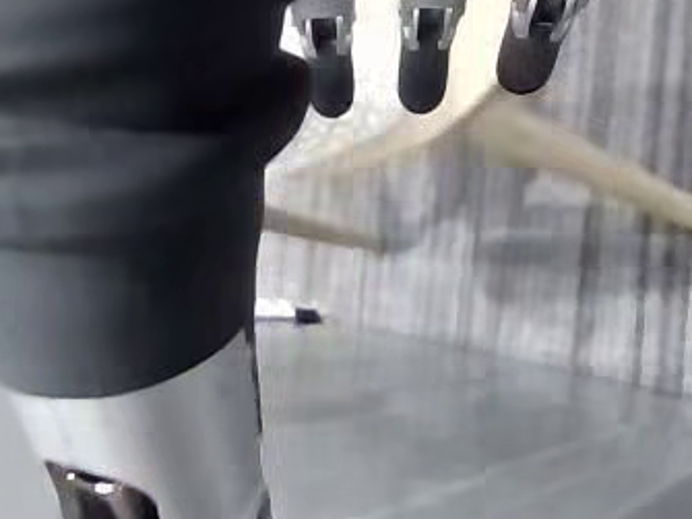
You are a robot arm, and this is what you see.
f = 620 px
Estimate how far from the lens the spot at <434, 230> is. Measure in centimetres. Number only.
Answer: 80.6
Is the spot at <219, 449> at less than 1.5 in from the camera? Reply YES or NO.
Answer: NO.
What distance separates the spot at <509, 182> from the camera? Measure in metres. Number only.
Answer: 0.733
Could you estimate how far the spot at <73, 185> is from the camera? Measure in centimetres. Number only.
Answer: 4.9
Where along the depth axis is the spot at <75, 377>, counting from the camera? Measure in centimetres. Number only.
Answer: 5.8
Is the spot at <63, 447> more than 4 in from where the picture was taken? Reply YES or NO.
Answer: NO.
